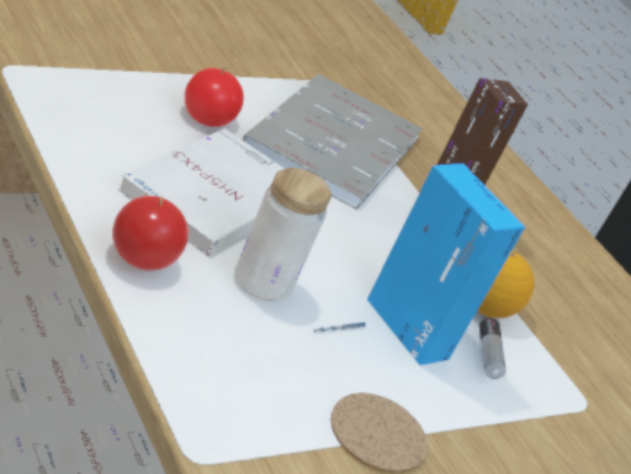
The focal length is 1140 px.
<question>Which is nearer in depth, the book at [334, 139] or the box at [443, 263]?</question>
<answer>The box is in front.</answer>
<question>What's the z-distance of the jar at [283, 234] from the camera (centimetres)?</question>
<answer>Maybe 105cm.</answer>
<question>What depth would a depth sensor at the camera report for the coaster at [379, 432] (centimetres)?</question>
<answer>It's roughly 100cm from the lens.</answer>
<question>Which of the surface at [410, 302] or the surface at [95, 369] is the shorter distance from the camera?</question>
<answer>The surface at [410, 302], it seems.</answer>
